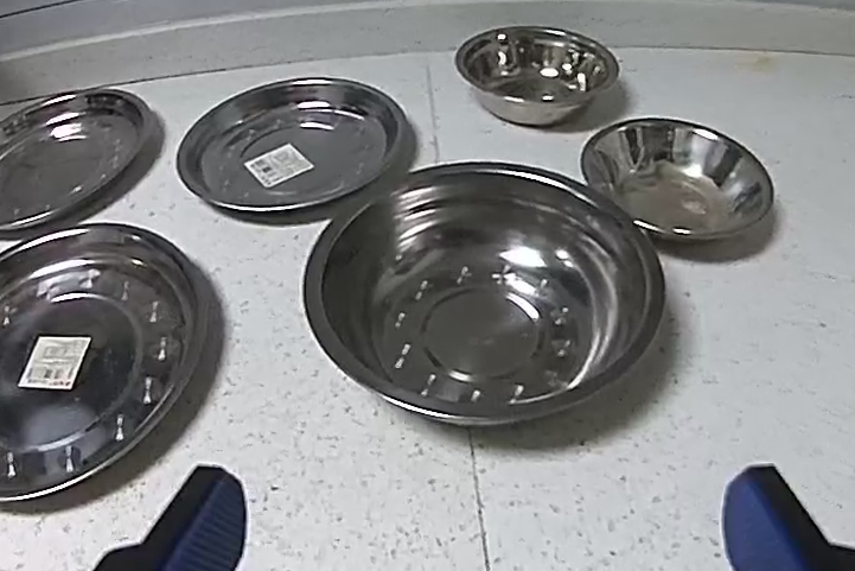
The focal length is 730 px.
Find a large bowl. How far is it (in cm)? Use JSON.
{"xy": [485, 293], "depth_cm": 42.8}
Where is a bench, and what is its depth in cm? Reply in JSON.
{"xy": [616, 521], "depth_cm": 32.4}
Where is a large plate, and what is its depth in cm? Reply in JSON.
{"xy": [61, 365], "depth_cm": 37.9}
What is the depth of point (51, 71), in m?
0.594
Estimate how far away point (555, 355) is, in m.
0.396
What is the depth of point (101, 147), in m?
0.539
